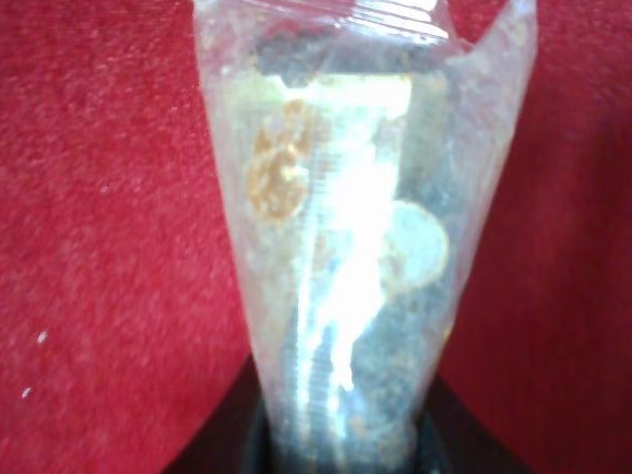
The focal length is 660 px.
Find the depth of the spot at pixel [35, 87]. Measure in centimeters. 16.7 cm.
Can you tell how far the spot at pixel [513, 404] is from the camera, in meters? The spot at pixel [513, 404] sits about 0.197 m away.
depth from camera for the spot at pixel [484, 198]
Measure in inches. Looks like 7.0 in.
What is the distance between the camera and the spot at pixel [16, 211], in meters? 0.174 m from the camera.
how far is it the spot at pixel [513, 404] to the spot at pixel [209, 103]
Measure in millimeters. Estimated: 122 mm.
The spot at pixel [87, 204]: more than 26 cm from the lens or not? no
